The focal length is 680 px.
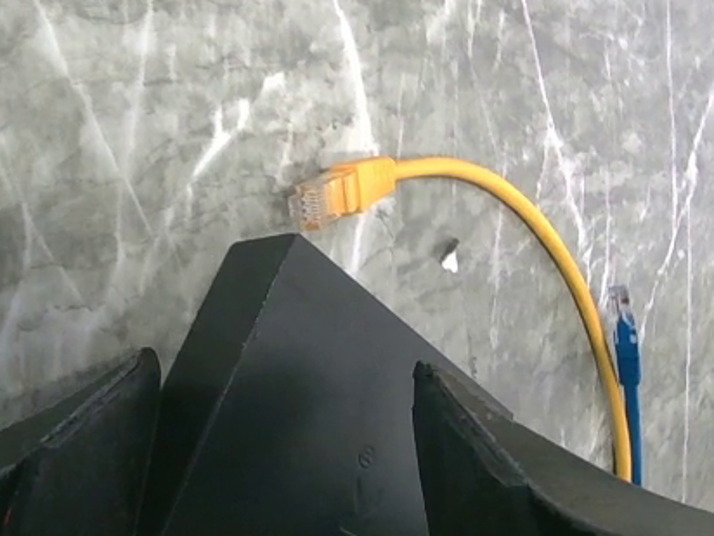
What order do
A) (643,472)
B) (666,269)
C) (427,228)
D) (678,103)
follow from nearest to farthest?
(427,228), (643,472), (666,269), (678,103)

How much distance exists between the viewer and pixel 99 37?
14.8cm

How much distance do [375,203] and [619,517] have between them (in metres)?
0.147

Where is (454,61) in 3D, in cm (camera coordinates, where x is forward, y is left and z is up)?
(24.2, -3.4, 7.2)

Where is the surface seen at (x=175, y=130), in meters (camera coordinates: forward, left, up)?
(0.160, 0.043, 0.033)

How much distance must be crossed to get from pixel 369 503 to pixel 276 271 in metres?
0.060

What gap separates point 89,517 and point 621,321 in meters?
0.268

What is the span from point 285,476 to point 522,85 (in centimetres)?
19.2

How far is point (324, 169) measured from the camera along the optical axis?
194mm

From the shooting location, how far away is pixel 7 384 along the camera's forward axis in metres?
0.129

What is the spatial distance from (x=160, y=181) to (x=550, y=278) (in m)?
0.175

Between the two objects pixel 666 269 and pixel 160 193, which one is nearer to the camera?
pixel 160 193

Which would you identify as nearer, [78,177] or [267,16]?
[78,177]

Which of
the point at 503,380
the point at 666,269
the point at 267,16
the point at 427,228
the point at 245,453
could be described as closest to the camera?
the point at 245,453

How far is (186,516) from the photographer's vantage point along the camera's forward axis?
123mm

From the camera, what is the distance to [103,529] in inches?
4.25

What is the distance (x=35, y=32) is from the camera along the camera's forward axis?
0.453 ft

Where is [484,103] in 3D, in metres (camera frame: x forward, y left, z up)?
(0.253, -0.046, 0.060)

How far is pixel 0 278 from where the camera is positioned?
0.129m

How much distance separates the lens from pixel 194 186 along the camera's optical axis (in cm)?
16.3

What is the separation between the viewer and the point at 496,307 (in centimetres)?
25.0

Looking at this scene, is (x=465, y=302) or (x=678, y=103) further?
(x=678, y=103)

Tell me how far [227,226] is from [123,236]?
28 mm
